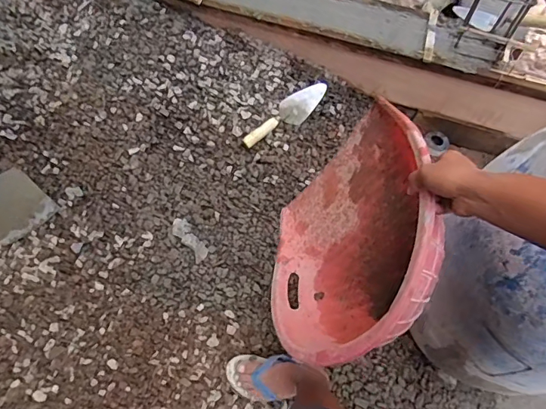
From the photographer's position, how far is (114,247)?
1.215m

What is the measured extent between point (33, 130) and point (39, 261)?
17.71 inches

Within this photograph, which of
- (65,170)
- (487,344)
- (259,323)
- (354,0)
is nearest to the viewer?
(487,344)

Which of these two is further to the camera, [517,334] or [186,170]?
[186,170]

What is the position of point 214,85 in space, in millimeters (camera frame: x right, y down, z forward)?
(-196, -395, 1464)

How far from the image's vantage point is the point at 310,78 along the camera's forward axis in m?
1.519

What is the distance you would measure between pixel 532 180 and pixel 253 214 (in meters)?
0.941

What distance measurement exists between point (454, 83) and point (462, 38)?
131mm

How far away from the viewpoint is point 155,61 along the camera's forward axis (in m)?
1.463

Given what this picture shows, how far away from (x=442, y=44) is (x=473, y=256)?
76.8 cm

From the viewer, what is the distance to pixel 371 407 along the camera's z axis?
119.4 centimetres

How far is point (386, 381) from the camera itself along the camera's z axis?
1.225 metres

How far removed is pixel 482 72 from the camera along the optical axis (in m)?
1.330

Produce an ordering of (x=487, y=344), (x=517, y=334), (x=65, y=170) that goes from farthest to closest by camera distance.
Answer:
(x=65, y=170)
(x=487, y=344)
(x=517, y=334)

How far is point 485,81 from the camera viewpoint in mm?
1347

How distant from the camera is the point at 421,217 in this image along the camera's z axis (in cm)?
58.9

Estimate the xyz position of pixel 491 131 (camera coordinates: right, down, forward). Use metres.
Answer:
(0.772, -0.258, 1.571)

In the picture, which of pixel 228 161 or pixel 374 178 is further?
pixel 228 161

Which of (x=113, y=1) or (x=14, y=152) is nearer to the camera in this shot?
(x=14, y=152)

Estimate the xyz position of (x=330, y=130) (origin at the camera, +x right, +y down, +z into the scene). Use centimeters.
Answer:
(19.2, -24.6, 147.9)

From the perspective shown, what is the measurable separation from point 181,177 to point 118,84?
0.375 m

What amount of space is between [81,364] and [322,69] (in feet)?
3.789

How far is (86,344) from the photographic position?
3.410 feet
